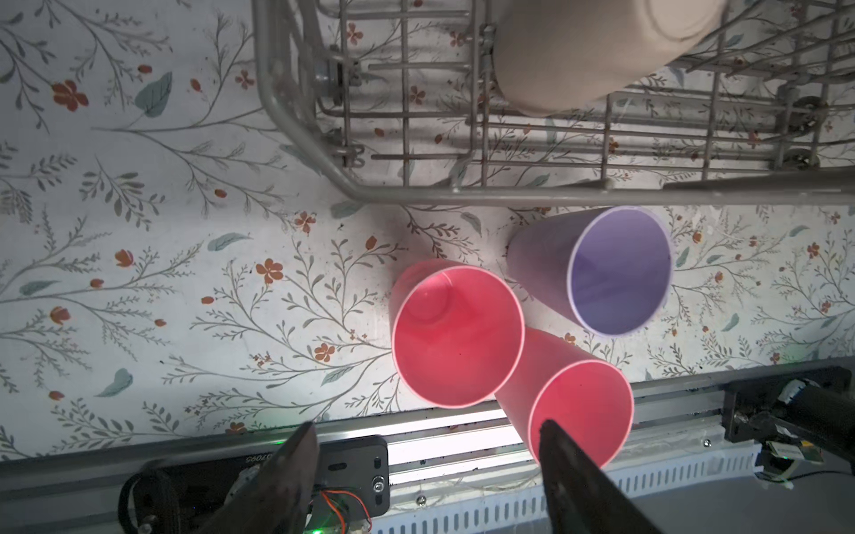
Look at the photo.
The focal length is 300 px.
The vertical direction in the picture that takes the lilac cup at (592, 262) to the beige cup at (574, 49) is up.
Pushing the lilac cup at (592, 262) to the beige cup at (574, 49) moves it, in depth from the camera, closer
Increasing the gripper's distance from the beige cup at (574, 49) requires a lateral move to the left.
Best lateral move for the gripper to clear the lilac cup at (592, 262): left.
